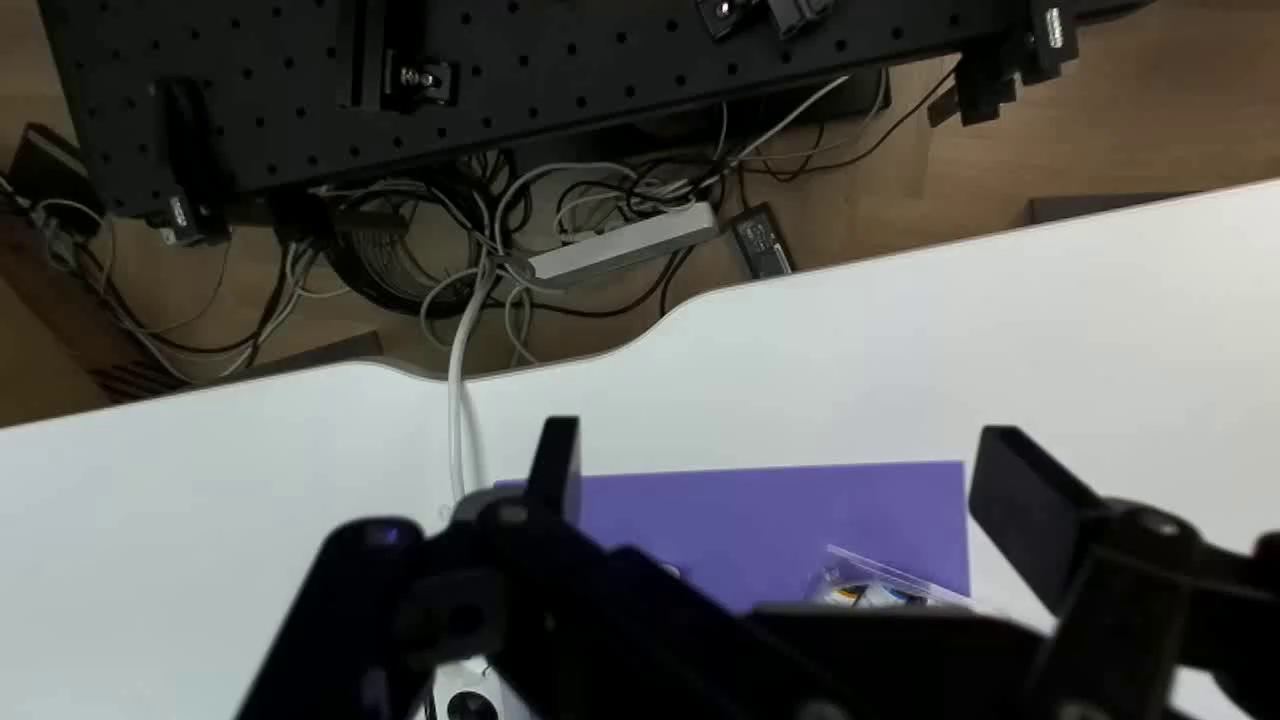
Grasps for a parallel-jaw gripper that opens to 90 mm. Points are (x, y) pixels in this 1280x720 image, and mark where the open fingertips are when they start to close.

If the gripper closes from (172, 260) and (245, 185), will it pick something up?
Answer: Yes

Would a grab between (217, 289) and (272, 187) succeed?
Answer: No

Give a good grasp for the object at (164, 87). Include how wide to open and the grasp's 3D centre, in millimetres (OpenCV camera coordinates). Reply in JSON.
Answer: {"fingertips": [[167, 249], [218, 143]], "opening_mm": 86, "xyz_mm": [-308, -113, 499]}

